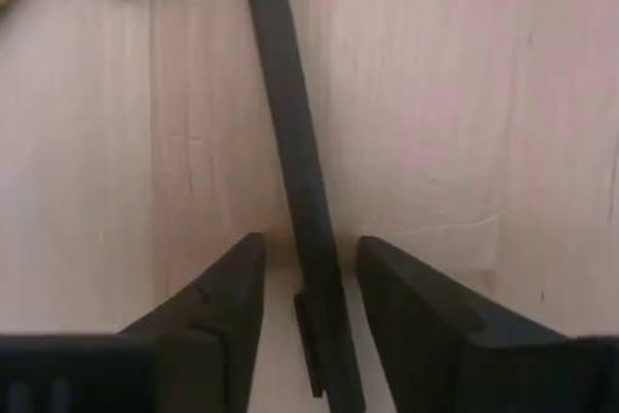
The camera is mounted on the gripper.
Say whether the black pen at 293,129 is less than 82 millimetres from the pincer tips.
yep

